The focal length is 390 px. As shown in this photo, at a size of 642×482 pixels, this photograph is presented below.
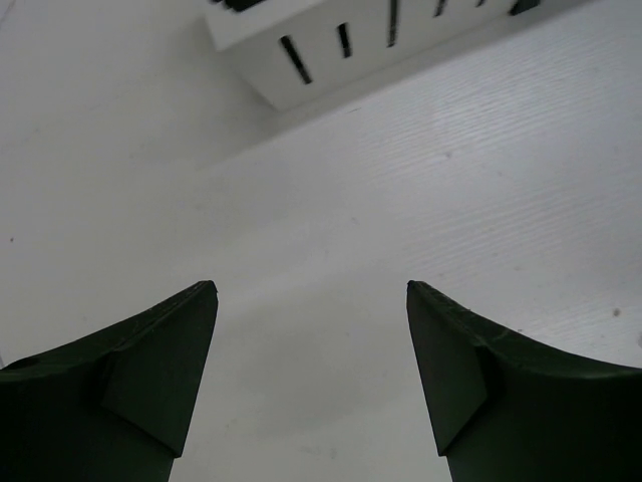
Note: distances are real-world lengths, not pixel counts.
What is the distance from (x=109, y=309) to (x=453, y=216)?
31.2cm

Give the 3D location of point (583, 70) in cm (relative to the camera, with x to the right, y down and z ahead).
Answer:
(19.0, -12.9, 28.4)

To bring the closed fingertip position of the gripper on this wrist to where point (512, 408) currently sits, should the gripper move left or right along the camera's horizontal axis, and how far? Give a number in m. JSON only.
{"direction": "right", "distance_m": 0.038}

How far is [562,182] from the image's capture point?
0.959ft

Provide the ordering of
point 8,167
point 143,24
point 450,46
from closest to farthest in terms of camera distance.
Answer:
point 450,46, point 143,24, point 8,167

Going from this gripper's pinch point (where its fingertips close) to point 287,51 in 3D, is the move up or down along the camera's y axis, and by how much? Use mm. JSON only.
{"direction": "up", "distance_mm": 126}

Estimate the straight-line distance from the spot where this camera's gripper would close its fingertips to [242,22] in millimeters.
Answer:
136

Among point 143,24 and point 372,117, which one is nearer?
point 372,117

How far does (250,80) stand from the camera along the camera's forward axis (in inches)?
9.36

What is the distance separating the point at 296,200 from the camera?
0.323 meters

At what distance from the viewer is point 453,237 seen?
0.307 m

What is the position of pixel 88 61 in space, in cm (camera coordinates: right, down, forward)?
(-20.7, -16.2, 34.1)

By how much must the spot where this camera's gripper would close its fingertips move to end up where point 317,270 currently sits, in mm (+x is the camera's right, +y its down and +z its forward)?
(1, 4, 176)

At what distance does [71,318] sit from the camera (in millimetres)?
363

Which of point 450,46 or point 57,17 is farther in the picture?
point 57,17

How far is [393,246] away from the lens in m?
0.314

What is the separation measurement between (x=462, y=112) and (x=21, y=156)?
1.279ft

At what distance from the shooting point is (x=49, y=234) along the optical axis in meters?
0.359

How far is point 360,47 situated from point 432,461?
321mm

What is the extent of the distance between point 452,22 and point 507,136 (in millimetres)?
91

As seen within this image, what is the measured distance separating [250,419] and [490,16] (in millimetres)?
374

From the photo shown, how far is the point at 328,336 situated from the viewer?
0.328 m

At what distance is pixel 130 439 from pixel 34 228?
1.187 ft

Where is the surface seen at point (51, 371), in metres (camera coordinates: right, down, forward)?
(-0.047, 0.022, 0.067)

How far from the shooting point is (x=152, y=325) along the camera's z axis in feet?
0.322

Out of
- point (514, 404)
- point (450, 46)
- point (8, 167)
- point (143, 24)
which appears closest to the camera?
point (514, 404)
